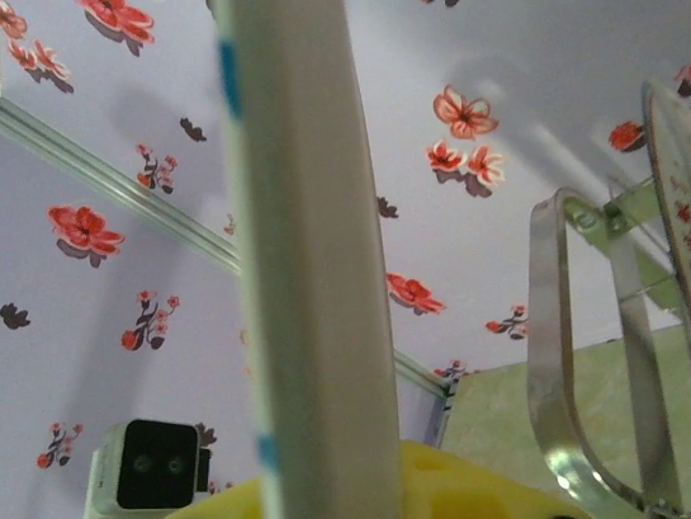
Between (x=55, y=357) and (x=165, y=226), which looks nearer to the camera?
(x=55, y=357)

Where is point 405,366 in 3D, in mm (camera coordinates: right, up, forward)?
(123, -218, 1005)

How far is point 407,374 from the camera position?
101.0cm

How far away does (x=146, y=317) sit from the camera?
2.679 feet

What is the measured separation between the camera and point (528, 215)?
23.42 inches

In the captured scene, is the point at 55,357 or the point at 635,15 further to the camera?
the point at 55,357

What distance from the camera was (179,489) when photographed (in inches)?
9.60

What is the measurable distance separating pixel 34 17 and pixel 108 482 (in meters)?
0.637

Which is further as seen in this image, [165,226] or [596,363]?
[165,226]

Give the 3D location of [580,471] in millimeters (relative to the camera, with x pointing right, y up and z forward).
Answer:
(96, -87, 195)

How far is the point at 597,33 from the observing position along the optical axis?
1.345ft

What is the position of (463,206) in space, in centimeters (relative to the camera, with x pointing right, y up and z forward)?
(15.0, 6.7, 62.5)

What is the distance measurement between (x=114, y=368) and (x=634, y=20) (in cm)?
79.0

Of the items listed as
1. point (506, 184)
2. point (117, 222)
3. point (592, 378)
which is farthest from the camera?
point (117, 222)

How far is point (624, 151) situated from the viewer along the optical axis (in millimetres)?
483

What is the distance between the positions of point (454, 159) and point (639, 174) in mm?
194

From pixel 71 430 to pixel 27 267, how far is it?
25.3cm

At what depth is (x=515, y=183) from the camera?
0.565m

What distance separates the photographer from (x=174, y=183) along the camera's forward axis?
2.654 ft

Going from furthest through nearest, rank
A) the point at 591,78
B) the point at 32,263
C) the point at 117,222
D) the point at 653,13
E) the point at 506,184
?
the point at 117,222 → the point at 32,263 → the point at 506,184 → the point at 591,78 → the point at 653,13

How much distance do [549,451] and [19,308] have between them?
0.773 metres

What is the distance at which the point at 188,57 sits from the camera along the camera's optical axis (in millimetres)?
598

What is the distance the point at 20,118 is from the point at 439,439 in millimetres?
909
